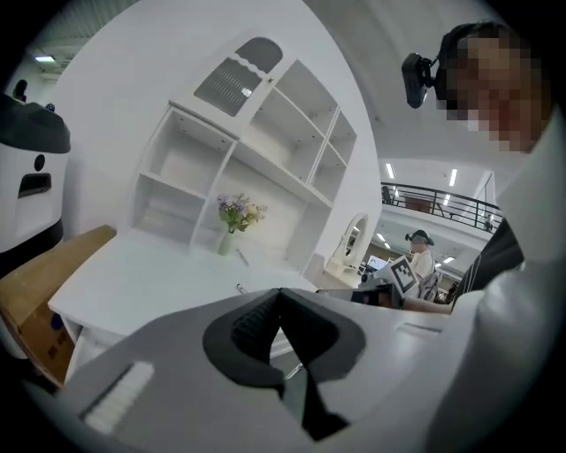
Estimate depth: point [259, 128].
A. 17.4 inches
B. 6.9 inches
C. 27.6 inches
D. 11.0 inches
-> C. 27.6 inches
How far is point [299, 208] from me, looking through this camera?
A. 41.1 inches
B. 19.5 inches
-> A. 41.1 inches
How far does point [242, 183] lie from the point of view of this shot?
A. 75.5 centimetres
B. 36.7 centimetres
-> A. 75.5 centimetres
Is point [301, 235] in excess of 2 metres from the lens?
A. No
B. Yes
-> A. No
